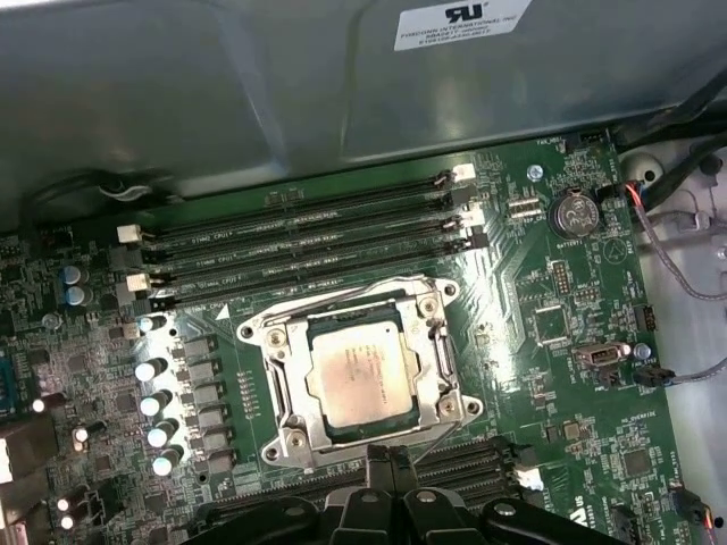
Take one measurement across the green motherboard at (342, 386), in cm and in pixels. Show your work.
Actual size: about 28.0 cm
Opposite edges: (55, 435), (653, 334)
Size in pixels = sqrt((653 - 55)^2 + (435 - 334)^2) = 606 px
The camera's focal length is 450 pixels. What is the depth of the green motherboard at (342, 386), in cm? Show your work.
Distance from the camera = focal length * actual size / size in pixels = 450 * 28.0 / 606 = 20.8 cm
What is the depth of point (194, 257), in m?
0.20
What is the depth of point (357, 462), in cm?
20.3
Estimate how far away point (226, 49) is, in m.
0.10
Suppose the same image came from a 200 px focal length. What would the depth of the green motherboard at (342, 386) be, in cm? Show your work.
Distance from the camera = focal length * actual size / size in pixels = 200 * 28.0 / 606 = 9.2 cm
